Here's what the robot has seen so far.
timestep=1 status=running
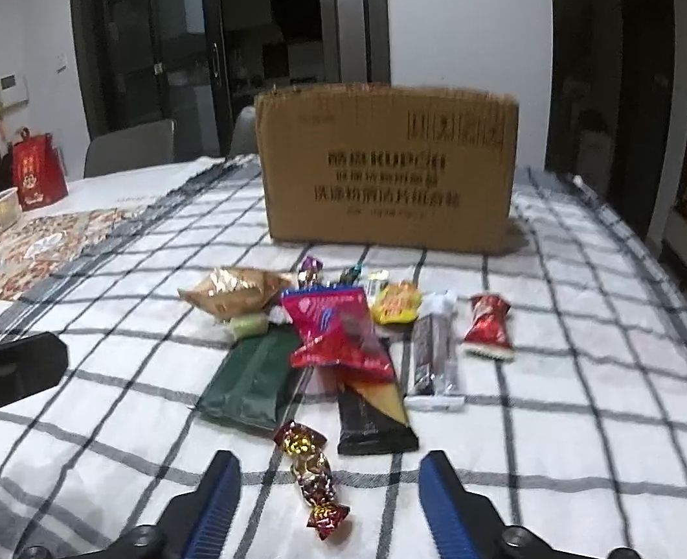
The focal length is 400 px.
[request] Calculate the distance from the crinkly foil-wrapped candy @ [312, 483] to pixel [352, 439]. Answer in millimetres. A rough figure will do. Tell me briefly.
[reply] Roughly 37 millimetres.
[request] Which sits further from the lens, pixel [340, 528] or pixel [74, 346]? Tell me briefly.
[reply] Looks like pixel [74, 346].
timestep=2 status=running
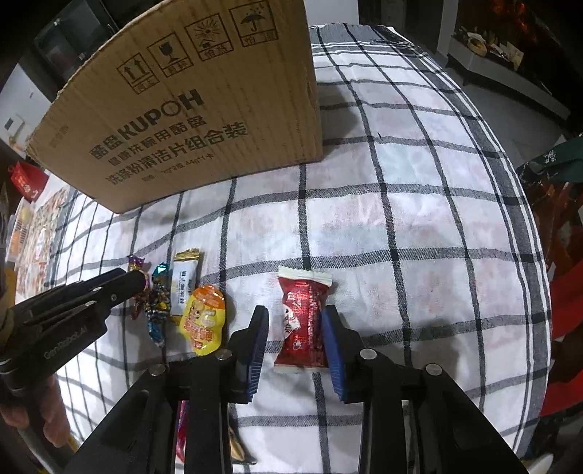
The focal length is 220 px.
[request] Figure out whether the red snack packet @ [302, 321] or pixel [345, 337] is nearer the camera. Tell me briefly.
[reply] pixel [345, 337]
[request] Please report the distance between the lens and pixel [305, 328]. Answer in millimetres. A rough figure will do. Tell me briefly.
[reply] 119 millimetres, roughly.
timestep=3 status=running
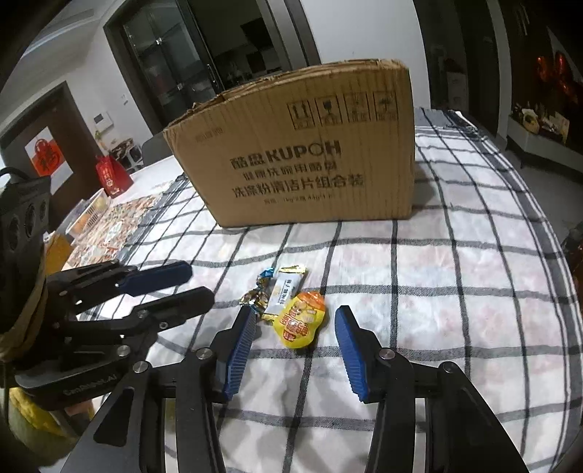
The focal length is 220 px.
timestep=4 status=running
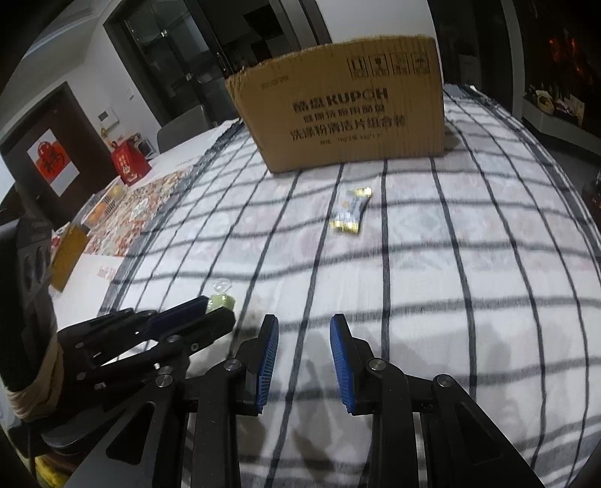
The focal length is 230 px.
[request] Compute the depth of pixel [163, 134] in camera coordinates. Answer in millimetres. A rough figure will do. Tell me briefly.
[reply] Around 820 millimetres.
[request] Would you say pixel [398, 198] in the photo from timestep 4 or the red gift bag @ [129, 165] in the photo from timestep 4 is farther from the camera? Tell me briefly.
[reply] The red gift bag @ [129, 165] in the photo from timestep 4 is further.
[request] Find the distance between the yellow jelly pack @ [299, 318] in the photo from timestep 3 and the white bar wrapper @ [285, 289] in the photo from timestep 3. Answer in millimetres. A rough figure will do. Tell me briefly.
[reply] About 36 millimetres, straight-line.
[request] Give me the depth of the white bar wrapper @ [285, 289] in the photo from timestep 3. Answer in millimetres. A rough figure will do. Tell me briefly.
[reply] 188 millimetres from the camera.
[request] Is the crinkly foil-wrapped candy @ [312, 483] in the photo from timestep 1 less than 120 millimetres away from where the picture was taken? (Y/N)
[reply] N
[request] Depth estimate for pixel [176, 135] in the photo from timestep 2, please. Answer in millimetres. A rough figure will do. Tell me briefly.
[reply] About 118 millimetres from the camera.
